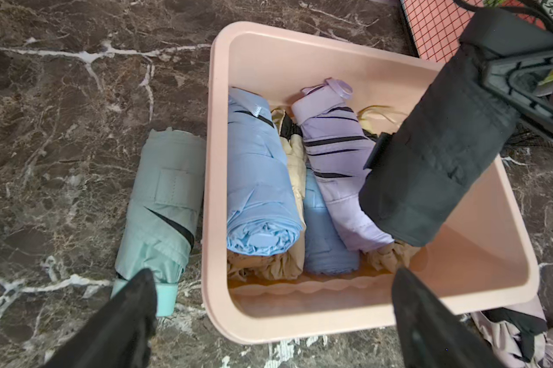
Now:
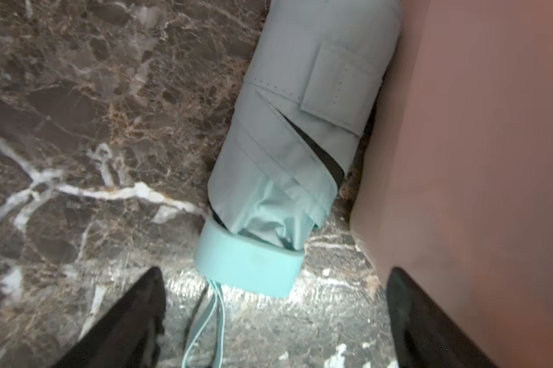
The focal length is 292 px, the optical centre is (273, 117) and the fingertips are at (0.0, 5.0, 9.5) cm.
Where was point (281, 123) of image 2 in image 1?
[148, 213]
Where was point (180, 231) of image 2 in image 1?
[101, 300]
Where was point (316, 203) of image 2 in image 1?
[175, 251]
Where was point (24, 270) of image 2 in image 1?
out of view
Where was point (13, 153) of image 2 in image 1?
out of view
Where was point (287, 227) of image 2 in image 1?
[162, 271]
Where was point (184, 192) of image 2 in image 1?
[102, 273]
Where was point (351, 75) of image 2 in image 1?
[180, 180]
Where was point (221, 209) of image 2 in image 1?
[122, 271]
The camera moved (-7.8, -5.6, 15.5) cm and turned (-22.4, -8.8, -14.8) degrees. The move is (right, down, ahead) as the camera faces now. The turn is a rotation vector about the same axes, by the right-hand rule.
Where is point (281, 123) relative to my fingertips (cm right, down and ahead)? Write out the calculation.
Match in image 1: (148, 213)
Lens distortion: small
Without the rotation = (148, 213) rotated by (22.4, 8.8, 14.8) degrees = (197, 68)
Shift in x = 197 - 281 = -84 px
Pixels from centre = 197 - 273 = -76 px
Depth = (focal length * move right - pixels from centre * move ahead) / shift = (292 * (-7.8) - (-76) * 15.5) / (-84) = (-2277.6 - (-1178)) / (-84) = -1099.6 / (-84) = 13.1 cm
Right of the camera = (x - centre x) * depth / focal length = (281 - 273) * 13.1 / 292 = 0.4 cm
Down from the camera = (y - centre y) * depth / focal length = (123 - 117) * 13.1 / 292 = 0.3 cm
Offset = (right, down, depth) - fingertips = (0.4, 0.3, 13.1) - (0.0, 5.0, 9.5) = (0.4, -4.7, 3.6) cm
Between the fingers? no
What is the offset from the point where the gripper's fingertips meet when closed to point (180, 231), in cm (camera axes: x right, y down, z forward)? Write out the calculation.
Match in image 1: (101, 300)
Lens distortion: small, but non-square pixels can throw off triangulation
Estimated depth ~ 15.7 cm
Right of the camera ~ -5.0 cm
Down from the camera ~ 5.7 cm
Offset = (right, down, depth) - fingertips = (-5.0, 5.7, 15.7) - (0.0, 5.0, 9.5) = (-5.0, 0.7, 6.2) cm
Between the fingers? no
